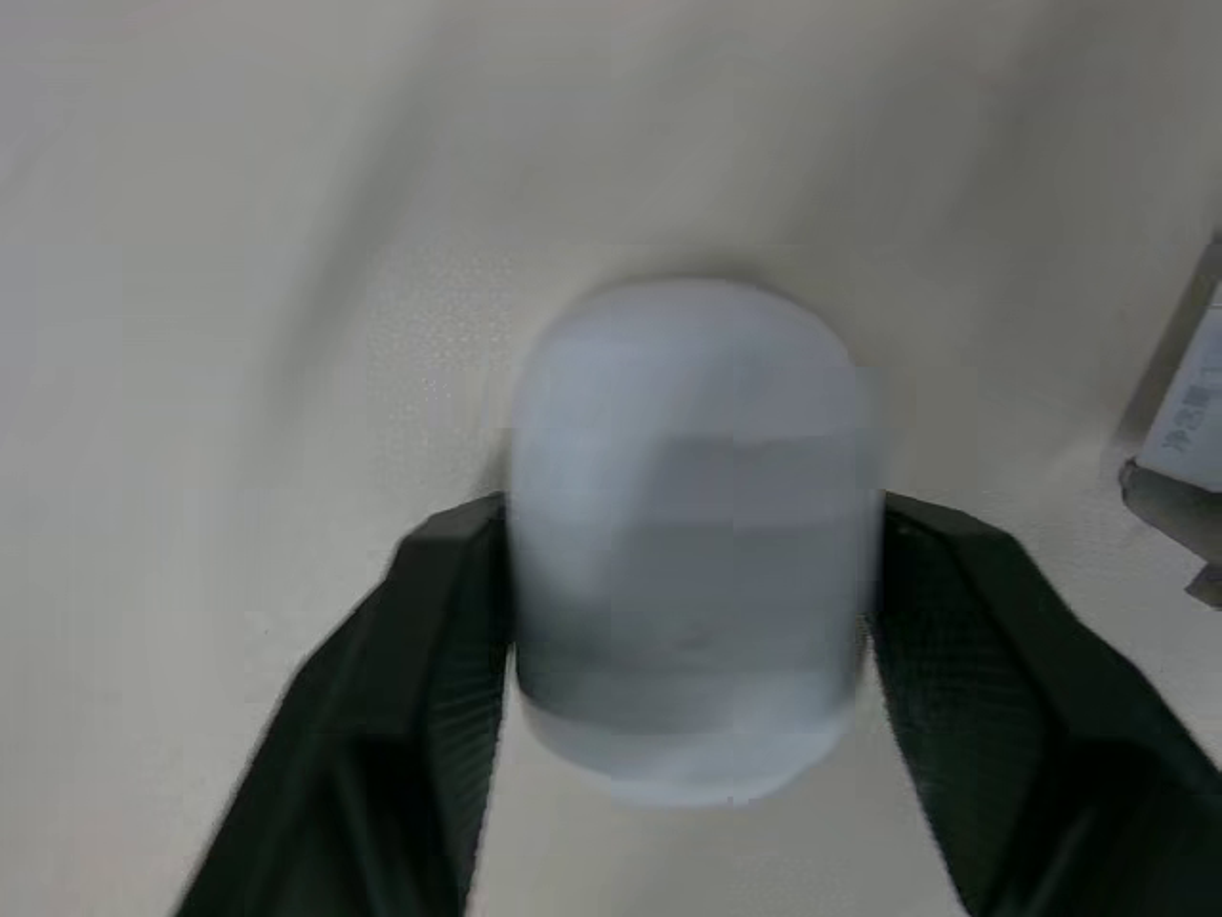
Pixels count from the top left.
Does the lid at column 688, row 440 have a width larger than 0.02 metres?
yep

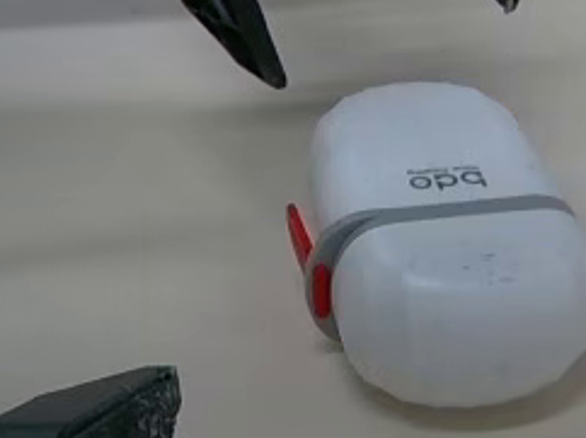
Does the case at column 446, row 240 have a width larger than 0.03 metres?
yep

